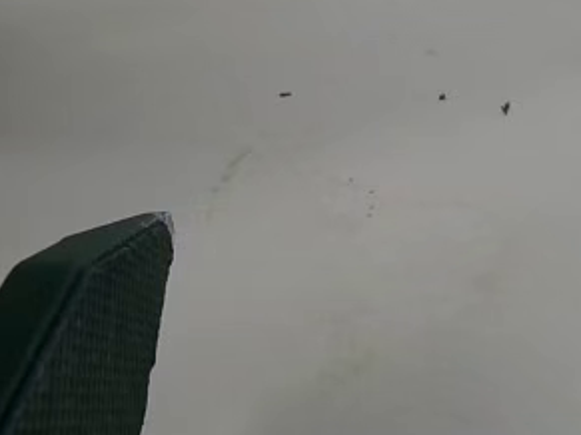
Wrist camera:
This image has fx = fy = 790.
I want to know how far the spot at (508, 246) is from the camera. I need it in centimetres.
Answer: Around 18.5 centimetres.
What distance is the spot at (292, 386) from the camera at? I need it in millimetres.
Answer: Around 160 millimetres.
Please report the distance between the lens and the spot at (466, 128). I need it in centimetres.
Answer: Around 21.8 centimetres.
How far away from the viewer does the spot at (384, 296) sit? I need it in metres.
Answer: Around 0.177 metres.
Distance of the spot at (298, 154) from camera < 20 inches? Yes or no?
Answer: Yes.
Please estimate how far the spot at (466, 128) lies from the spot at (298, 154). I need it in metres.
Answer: Around 0.048 metres.
